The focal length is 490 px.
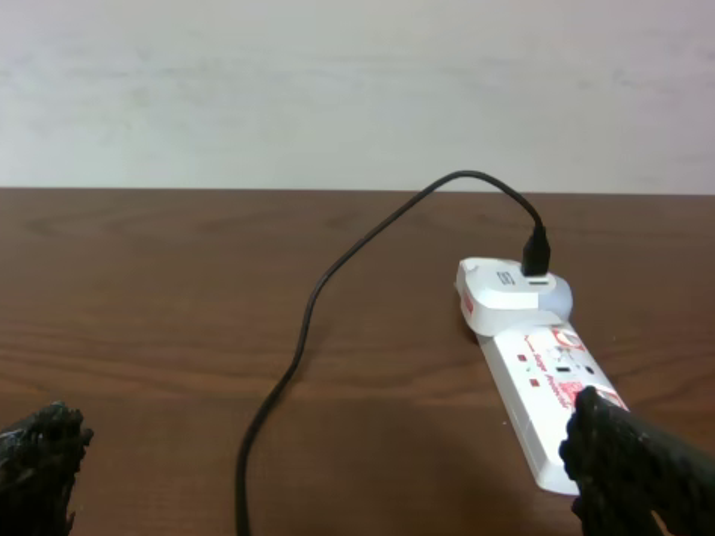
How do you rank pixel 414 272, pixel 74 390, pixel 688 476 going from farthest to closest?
pixel 414 272 > pixel 74 390 > pixel 688 476

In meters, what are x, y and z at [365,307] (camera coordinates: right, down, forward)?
(0.005, 0.032, 0.406)

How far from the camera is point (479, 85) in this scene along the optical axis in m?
0.569

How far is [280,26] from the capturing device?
0.521 m

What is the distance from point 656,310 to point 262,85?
44.6cm

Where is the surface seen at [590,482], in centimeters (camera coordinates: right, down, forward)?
(3.9, 3.6, 8.5)

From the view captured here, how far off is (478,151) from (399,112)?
0.359 feet

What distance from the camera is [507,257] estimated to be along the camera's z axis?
18.97 inches

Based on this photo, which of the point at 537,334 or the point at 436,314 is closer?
the point at 537,334

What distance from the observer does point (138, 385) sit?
1.048 feet

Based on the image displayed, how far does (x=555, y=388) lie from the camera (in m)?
0.289

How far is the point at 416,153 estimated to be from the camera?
606 mm

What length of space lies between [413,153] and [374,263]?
202mm

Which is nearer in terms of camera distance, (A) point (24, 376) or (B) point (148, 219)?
(A) point (24, 376)

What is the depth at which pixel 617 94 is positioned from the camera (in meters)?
0.583

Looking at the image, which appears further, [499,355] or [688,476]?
[499,355]

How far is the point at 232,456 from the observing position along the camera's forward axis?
27.8 centimetres

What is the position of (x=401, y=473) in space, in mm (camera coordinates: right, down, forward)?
(24, 114, 275)

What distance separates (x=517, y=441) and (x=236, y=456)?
6.48 inches

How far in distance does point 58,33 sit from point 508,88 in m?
0.507

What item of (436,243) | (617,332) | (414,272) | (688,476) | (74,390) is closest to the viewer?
(688,476)

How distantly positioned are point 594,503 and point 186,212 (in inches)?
20.96

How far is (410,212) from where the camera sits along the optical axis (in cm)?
55.9
